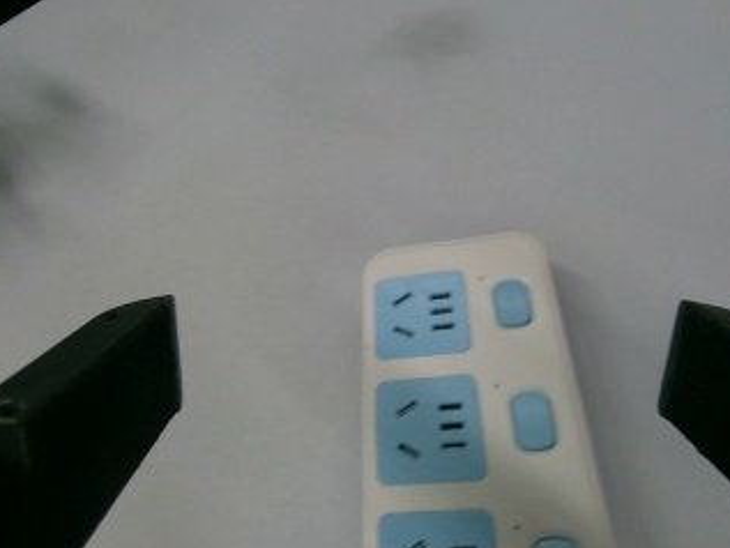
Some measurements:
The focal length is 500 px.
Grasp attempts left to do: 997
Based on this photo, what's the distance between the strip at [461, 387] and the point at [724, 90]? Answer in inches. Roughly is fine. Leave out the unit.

8

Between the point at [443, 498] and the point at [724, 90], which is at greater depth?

point at [724, 90]

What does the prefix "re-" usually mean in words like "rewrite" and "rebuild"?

It usually means to do something again.

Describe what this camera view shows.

A white power strip with light blue socket panels and buttons lies on a plain pale grey surface, running off the bottom of the view. Dark gripper fingers come in from the left and right edges. There are some blurry dark patches toward the top and left.

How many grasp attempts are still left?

997 grasp attempts

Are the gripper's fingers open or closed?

Open

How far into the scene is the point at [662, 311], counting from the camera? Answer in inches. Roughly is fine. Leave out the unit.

8

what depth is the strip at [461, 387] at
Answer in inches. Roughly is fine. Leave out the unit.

6

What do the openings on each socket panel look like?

Each fully visible panel has two slanted slots on the left and three short horizontal slots on the right.

